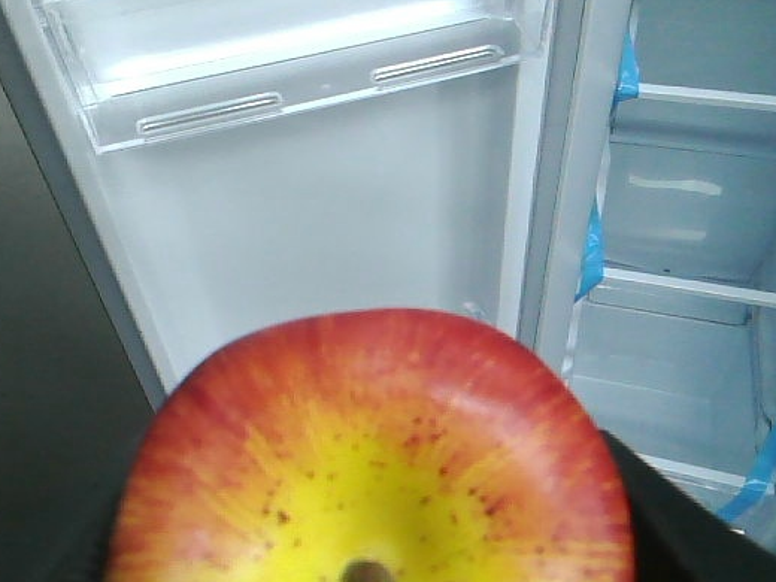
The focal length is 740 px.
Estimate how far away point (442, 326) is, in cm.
9.8
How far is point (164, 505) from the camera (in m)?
0.086
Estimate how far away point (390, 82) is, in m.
0.412
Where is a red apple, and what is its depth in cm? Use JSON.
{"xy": [370, 515], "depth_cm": 9.1}
